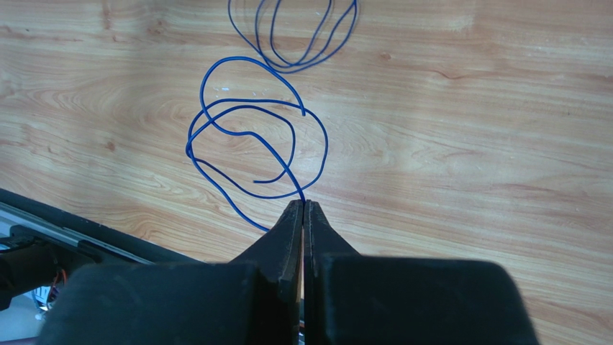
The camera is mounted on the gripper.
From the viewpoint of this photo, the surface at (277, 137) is 0.33 meters away.
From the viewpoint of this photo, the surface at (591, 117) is 0.24 meters away.
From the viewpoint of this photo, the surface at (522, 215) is 0.26 meters away.
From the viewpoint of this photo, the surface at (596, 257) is 0.24 meters away.
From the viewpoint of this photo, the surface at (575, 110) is 0.24 meters away.
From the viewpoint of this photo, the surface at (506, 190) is 0.26 meters away.
